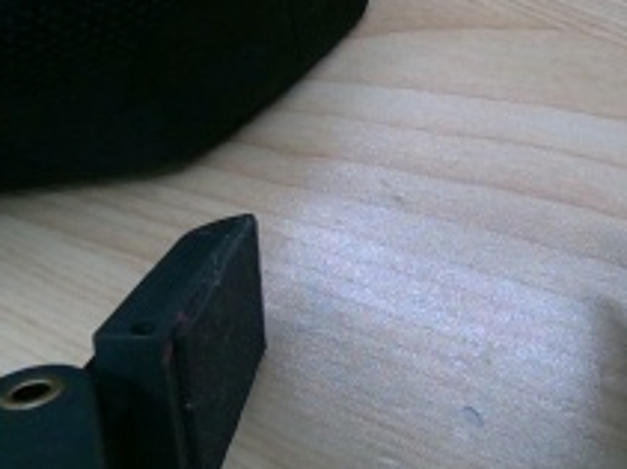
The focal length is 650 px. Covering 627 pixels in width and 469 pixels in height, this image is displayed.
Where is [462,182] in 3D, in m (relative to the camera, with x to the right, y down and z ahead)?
(0.027, -0.010, 0.117)

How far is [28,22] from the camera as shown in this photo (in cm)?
9.2

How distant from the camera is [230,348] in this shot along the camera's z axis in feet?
0.263

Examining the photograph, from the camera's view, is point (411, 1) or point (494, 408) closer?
point (494, 408)

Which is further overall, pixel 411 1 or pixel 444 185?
pixel 411 1

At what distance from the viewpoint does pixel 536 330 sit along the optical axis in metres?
0.101

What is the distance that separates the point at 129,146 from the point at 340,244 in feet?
0.130

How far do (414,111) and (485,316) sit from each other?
1.76 inches

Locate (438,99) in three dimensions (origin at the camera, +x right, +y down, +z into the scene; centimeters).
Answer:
(2.5, -2.7, 12.7)

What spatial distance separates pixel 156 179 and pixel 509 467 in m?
0.080

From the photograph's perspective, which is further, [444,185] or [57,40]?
[444,185]

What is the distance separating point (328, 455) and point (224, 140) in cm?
6.3

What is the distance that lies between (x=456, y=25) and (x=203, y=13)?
0.060 m

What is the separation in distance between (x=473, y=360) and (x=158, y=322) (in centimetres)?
5.3

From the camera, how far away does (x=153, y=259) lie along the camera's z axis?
11.6 cm

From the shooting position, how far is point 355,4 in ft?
0.442

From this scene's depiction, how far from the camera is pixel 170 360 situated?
0.065 metres

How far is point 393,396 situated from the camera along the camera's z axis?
0.324 ft

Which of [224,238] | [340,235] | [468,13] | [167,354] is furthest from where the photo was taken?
[468,13]

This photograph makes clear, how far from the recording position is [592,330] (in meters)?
0.099

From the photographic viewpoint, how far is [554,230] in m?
0.109

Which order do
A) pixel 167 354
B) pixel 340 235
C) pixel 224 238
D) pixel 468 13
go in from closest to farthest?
pixel 167 354, pixel 224 238, pixel 340 235, pixel 468 13

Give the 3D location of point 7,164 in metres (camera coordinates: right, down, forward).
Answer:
(-0.048, -0.011, 0.111)
